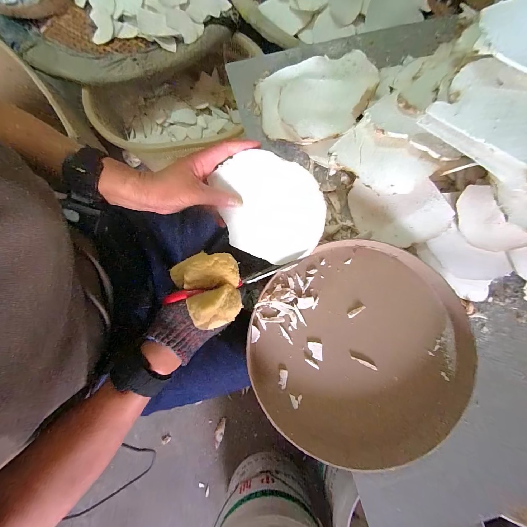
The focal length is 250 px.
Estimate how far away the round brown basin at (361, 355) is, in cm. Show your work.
Edges: (247, 358), (478, 359)
Actual size ≈ 34.0 cm
Size in pixels = √((478 − 247)² + (359 − 358)²) = 231 px
Depth = focal length × actual size / size in pixels = 250 × 34.0 / 231 = 36.8 cm
